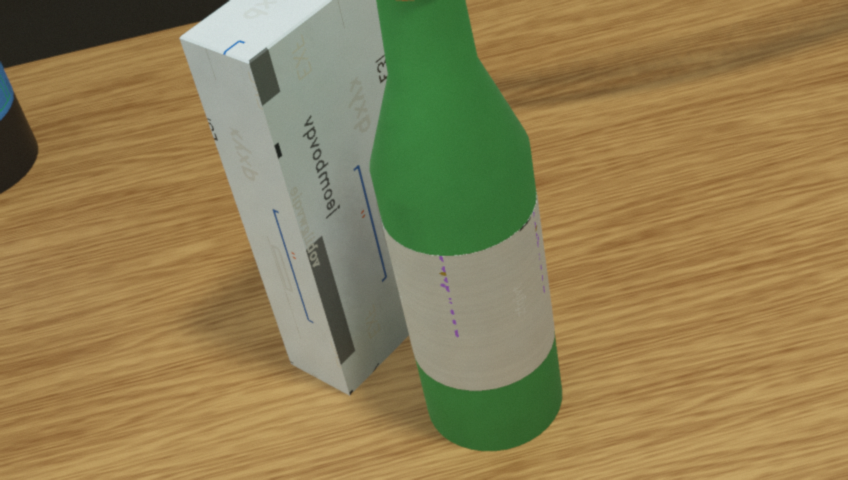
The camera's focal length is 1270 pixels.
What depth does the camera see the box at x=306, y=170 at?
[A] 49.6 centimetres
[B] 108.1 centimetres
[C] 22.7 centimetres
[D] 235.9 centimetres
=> A
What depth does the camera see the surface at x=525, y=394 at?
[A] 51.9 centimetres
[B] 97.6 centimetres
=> A
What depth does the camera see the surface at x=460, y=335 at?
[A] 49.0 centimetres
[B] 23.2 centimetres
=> A
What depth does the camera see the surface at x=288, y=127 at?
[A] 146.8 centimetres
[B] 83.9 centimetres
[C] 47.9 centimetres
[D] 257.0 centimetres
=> C
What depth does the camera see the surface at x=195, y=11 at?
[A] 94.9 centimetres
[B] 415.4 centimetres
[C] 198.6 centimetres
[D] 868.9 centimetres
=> A
